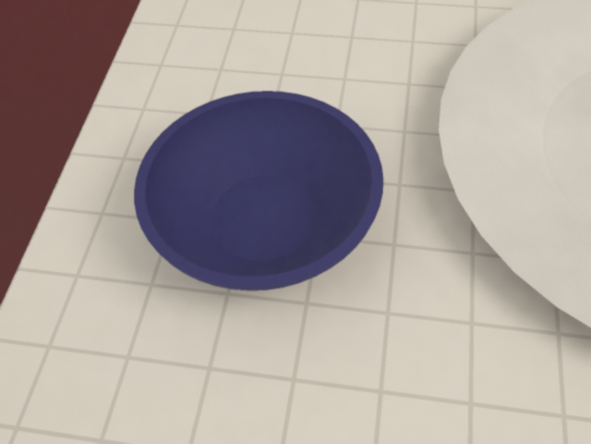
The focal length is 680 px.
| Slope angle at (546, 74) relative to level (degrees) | 20° |
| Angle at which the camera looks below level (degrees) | 55° |
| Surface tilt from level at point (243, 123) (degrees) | 53° |
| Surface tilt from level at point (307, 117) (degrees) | 63° |
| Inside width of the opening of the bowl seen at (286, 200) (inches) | 4 inches |
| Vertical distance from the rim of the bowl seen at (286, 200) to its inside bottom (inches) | 1 inch |
